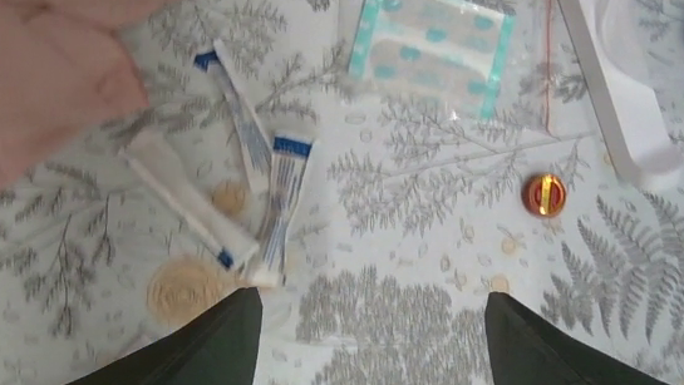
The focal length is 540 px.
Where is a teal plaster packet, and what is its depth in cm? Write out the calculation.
Pixel: (429, 50)
Edges: (359, 21), (505, 62)
Size in the image = √((505 − 359)² + (62 − 21)²) = 152 px
True size ≈ 9.0 cm
Depth = focal length × true size ÷ size in the image = 540 × 9.0 ÷ 152 = 32.0 cm
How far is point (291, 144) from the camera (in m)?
0.286
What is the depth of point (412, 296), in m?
0.314
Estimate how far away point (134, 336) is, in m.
0.281
